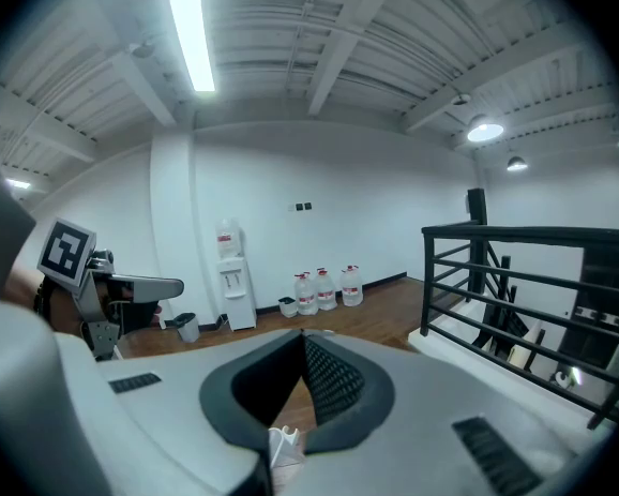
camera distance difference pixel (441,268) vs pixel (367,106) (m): 0.72
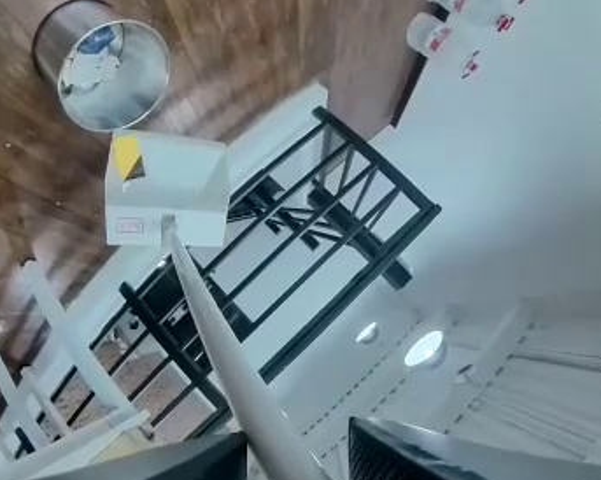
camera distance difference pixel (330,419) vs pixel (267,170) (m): 3.18
